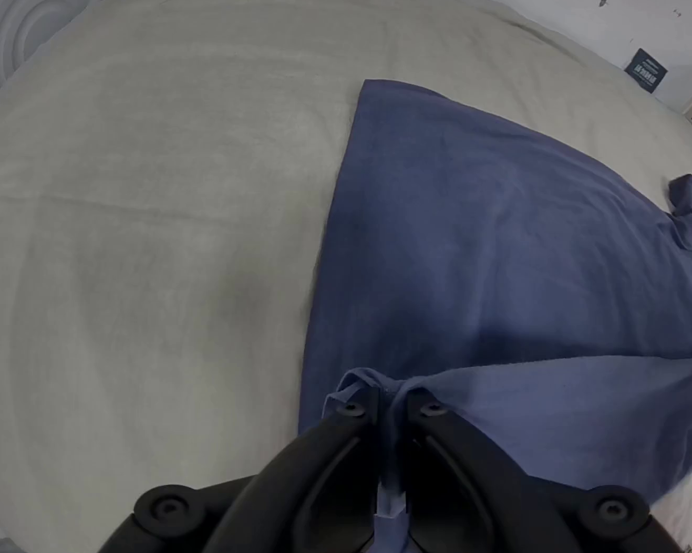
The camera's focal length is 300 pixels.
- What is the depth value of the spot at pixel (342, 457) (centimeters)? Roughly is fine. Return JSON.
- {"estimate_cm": 7}
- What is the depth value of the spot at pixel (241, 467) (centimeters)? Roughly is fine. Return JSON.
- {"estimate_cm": 13}
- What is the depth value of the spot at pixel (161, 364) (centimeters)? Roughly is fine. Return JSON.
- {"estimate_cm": 15}
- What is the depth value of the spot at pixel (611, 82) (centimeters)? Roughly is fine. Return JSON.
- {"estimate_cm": 39}
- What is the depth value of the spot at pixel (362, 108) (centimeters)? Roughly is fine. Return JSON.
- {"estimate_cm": 22}
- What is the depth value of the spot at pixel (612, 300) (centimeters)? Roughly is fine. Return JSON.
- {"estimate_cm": 17}
